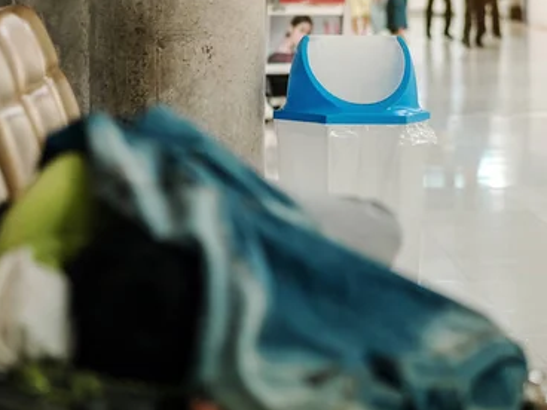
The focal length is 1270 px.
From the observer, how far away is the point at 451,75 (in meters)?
13.6

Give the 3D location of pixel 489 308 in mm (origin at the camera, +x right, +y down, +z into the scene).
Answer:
(756, 361, 4489)

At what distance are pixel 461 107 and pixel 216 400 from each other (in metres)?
9.28

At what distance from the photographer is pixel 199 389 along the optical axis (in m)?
1.44

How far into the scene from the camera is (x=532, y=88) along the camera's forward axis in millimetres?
12183

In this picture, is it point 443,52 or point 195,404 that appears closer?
point 195,404

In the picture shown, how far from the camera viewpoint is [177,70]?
14.7 feet

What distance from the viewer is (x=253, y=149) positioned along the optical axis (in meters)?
4.79

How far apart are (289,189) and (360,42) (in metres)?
2.38

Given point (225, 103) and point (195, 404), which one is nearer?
point (195, 404)

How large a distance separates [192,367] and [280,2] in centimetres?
850

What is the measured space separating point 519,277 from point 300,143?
1.14 metres

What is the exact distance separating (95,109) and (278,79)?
17.5ft

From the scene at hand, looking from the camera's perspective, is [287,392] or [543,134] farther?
[543,134]

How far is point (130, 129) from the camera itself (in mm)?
1767

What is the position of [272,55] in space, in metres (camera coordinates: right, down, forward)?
(-0.01, -1.14, 9.69)

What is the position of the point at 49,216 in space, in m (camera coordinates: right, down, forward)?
(-0.28, 0.01, 1.58)

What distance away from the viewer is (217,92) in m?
4.56

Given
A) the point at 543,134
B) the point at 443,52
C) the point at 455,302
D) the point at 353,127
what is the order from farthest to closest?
the point at 443,52, the point at 543,134, the point at 353,127, the point at 455,302

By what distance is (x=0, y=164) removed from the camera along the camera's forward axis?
2178mm

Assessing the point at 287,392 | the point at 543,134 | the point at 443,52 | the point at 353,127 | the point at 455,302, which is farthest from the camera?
the point at 443,52

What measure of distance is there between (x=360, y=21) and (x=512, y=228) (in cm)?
887

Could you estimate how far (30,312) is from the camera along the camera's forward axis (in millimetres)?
1460
